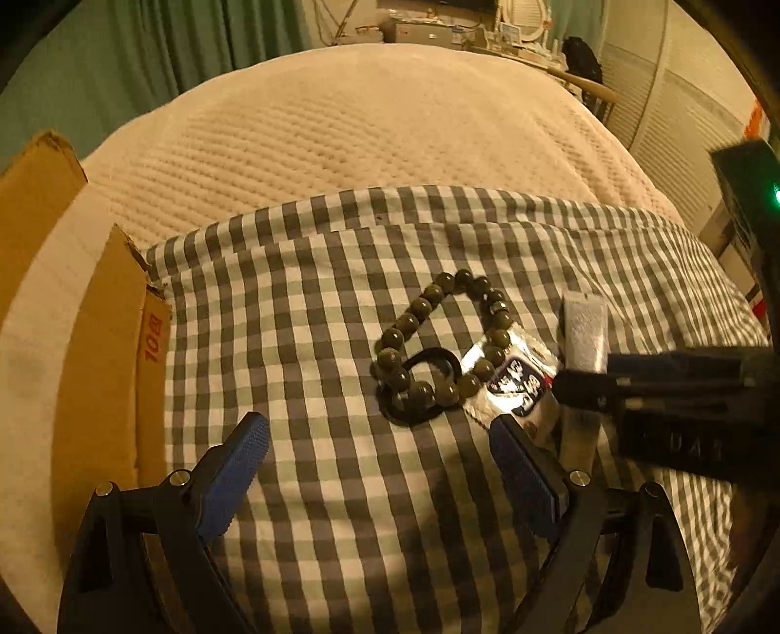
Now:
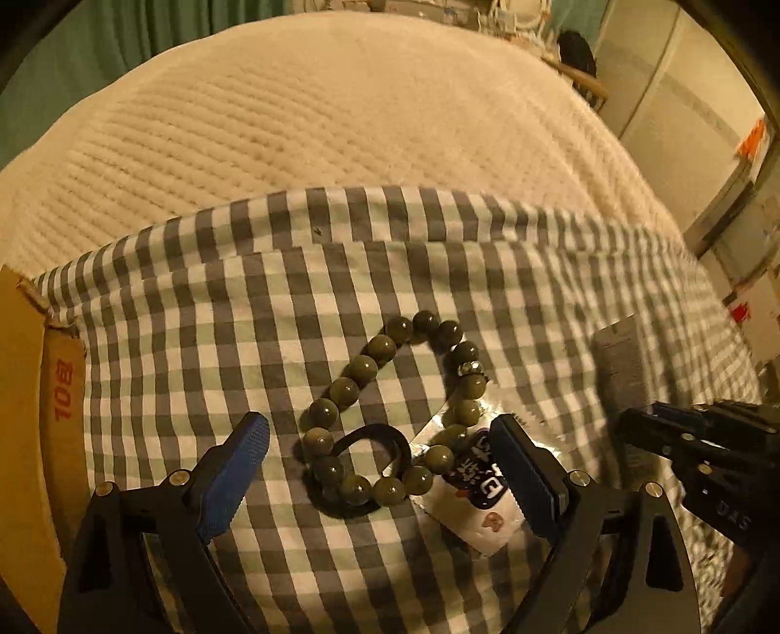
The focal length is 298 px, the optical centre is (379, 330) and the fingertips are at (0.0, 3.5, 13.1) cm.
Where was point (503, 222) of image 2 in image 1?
[515, 208]
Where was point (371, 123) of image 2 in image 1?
[407, 139]
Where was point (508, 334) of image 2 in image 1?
[527, 290]
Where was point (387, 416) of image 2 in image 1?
[440, 343]
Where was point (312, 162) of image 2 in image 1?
[368, 169]
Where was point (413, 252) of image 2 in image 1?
[450, 231]
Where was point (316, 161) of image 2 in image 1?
[371, 169]
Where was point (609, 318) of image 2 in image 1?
[612, 282]
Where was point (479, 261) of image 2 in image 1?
[499, 236]
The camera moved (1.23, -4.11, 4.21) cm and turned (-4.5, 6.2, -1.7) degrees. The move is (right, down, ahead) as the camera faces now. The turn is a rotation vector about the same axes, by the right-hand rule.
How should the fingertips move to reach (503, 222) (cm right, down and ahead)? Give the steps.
Same point in image 1: (515, 208)
Lens distortion: too large to triangulate
Depth by eye ≈ 15.4 cm
Right of the camera ≈ 7.1 cm
Down from the camera ≈ -6.3 cm
Offset = (right, down, depth) - fingertips = (7.1, -6.3, 15.4) - (0.0, 3.5, 13.1) = (7.1, -9.8, 2.3) cm
Between the fingers? no
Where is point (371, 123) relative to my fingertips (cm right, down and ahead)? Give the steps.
Same point in image 1: (407, 139)
Lens distortion: too large to triangulate
Depth by eye ≈ 15.4 cm
Right of the camera ≈ -0.5 cm
Down from the camera ≈ -13.0 cm
Offset = (right, down, depth) - fingertips = (-0.5, -13.0, 15.4) - (0.0, 3.5, 13.1) = (-0.5, -16.5, 2.3) cm
Between the fingers? no
